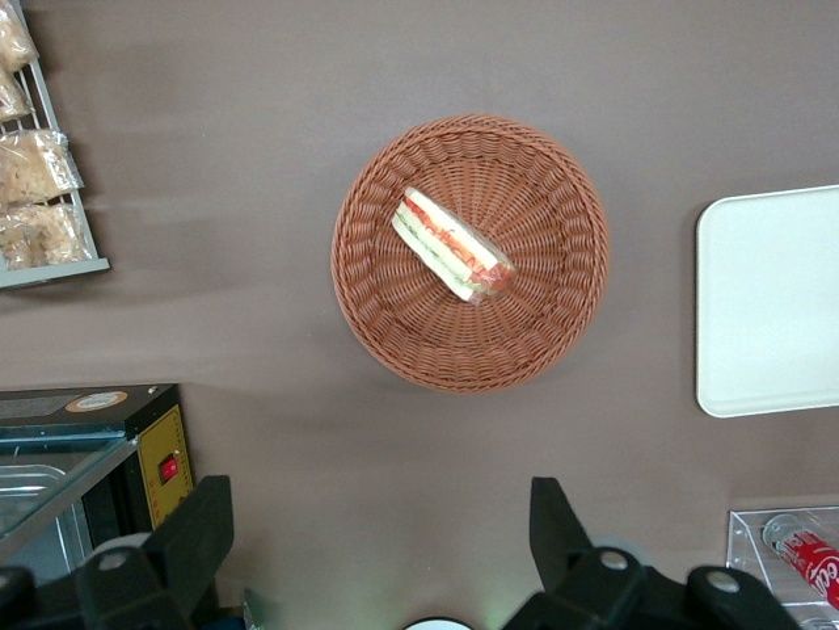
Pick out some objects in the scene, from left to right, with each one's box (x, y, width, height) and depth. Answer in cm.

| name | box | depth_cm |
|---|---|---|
| gray wire rack | [0, 0, 110, 289] | 55.0 |
| bagged bread | [0, 129, 83, 76] | 53.3 |
| clear plastic container | [0, 465, 92, 119] | 52.3 |
| bagged bread | [9, 203, 83, 62] | 55.2 |
| brown wicker basket | [332, 116, 276, 276] | 55.8 |
| wrapped sandwich | [392, 188, 125, 116] | 47.7 |
| white tray | [696, 185, 143, 232] | 58.6 |
| red soda can | [762, 514, 77, 95] | 57.4 |

